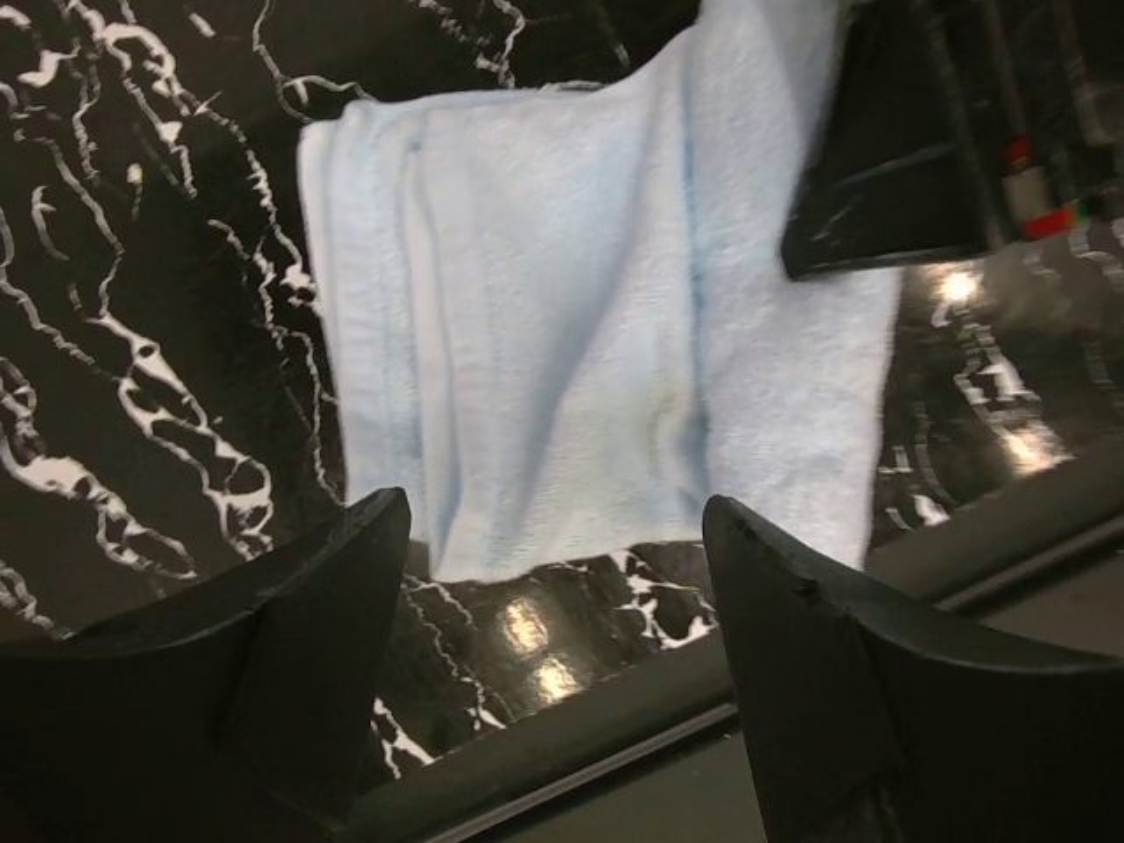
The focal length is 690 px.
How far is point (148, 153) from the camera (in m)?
0.252
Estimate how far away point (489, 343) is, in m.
0.249
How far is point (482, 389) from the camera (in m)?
0.251
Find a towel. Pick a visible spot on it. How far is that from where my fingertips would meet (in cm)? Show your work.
Where the fingertips would meet: pixel (555, 517), depth ≈ 14.9 cm
Towel: pixel (575, 350), depth ≈ 24.7 cm
Forward = object depth - fingertip depth = 24.7 - 14.9 = 9.8 cm
Right of the fingertips ≈ 0.6 cm
Down from the fingertips ≈ -4.7 cm
Distance = √(forward² + right² + down²) = √(9.8² + 0.6² + (-4.7)²) = 10.9 cm
